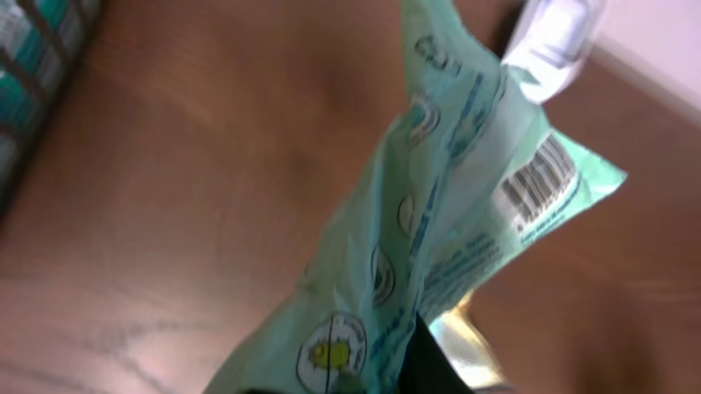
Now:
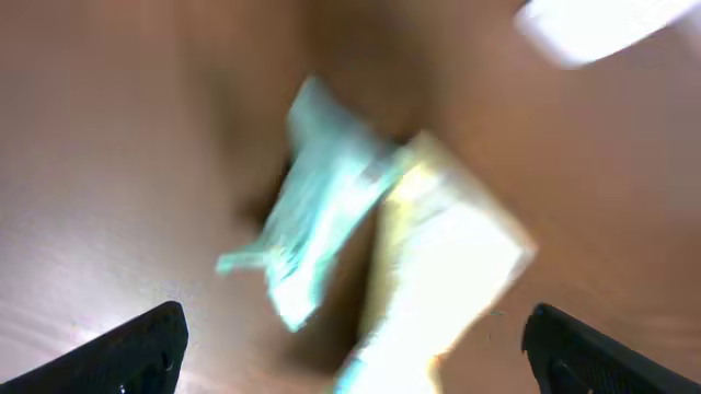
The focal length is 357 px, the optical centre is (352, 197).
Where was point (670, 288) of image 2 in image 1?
[685, 246]
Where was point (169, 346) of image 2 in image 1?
on the gripper
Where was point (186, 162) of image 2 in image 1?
[300, 199]
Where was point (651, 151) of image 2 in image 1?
[636, 136]
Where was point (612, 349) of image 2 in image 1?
on the gripper
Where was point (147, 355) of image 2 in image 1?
on the gripper
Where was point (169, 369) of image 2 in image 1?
on the gripper
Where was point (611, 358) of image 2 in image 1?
on the gripper
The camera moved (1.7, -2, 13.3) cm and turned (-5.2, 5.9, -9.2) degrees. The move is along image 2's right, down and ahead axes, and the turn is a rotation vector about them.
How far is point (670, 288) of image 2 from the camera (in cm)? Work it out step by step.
Same point in image 1: (685, 246)
Lens distortion: small
With the camera's turn undone = (685, 246) rotated by (5.2, -5.9, 9.2) degrees = (610, 256)
Shift in x = 610 - 670 = -60 px
Pixels from centre = 610 - 352 = 258 px
Depth = (focal length * move right - pixels from centre * move ahead) / shift = (357 * 1.7 - 258 * 13.3) / (-60) = (606.9 - 3431.4) / (-60) = -2824.5 / (-60) = 47.1 cm
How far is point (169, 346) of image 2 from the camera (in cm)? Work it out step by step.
Same point in image 1: it moves with the camera, so can't triangulate
Depth by eye ~ 9.4 cm
